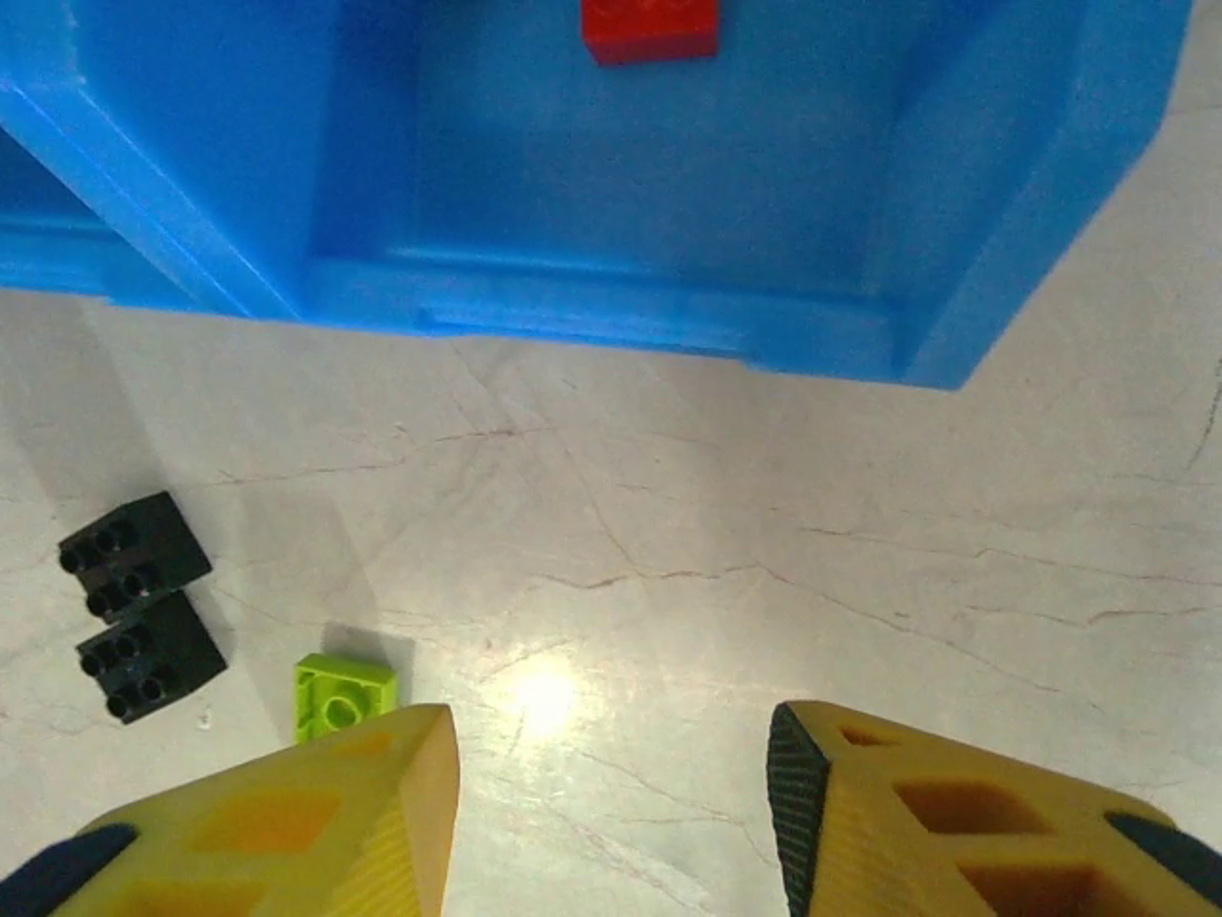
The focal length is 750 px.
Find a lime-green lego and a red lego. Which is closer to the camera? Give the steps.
Lime-green lego: pixel (340, 692), depth ~ 24.2 cm
Red lego: pixel (621, 29), depth ~ 18.2 cm
Compare the depths: 18.2 < 24.2
Closer to the camera: red lego
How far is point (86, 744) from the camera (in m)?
0.282
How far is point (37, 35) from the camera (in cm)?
10.6
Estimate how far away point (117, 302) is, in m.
0.181
